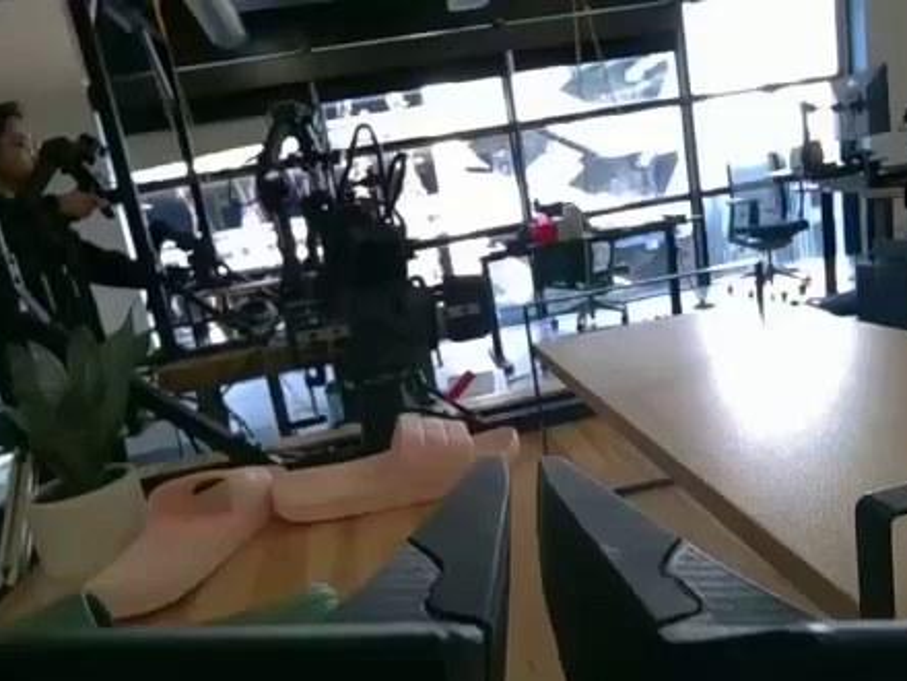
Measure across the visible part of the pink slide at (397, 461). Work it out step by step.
Physical size ≈ 24.4 cm
Edge pixels: (275, 486), (515, 438)
Apparent size = √((515 - 275)² + (486 - 438)²) = 245 px
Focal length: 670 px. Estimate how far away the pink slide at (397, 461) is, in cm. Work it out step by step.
Depth = focal length × physical size / apparent size = 670 × 24.4 / 245 = 66.7 cm
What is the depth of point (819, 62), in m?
4.53
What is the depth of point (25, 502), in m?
0.60
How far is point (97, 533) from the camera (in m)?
0.60
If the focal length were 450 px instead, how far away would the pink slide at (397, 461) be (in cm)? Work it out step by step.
Depth = focal length × physical size / apparent size = 450 × 24.4 / 245 = 44.8 cm
